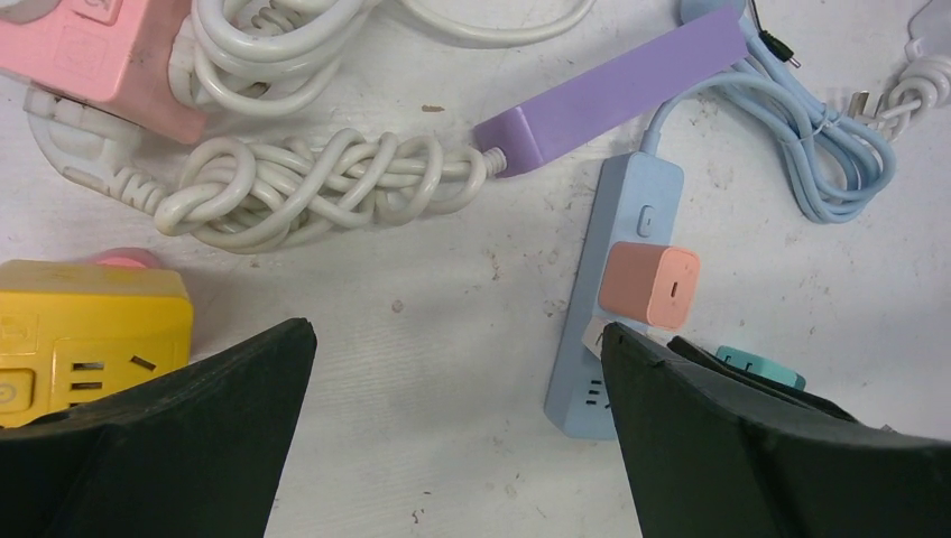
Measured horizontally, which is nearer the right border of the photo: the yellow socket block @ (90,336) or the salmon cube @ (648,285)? the salmon cube
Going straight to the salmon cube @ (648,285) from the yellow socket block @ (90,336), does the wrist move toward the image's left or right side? right
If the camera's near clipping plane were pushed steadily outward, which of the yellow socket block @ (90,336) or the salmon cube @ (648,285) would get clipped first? the yellow socket block
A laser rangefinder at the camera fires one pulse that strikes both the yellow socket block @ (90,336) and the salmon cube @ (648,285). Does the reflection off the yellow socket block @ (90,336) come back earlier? yes
